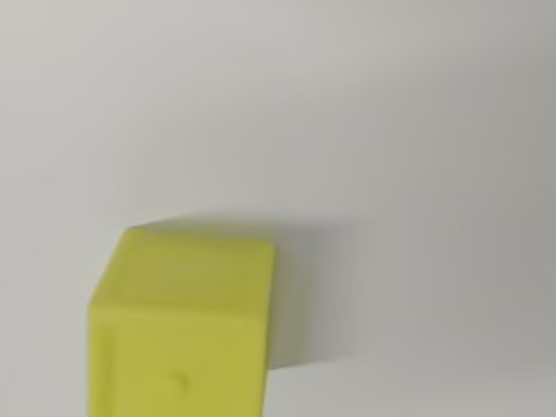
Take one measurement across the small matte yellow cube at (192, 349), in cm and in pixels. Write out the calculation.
True size ≈ 5.3 cm
Edges: (89, 342), (266, 354)
Apparent size = √((266 − 89)² + (354 − 342)²) = 177 px
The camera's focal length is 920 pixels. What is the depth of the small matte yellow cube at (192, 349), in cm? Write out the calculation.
Depth = focal length × true size ÷ apparent size = 920 × 5.3 ÷ 177 = 27.5 cm
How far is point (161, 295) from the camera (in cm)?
28.4
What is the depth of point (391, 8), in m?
0.305
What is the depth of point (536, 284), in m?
0.330
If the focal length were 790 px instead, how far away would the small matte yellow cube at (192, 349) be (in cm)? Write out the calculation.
Depth = focal length × true size ÷ apparent size = 790 × 5.3 ÷ 177 = 23.7 cm
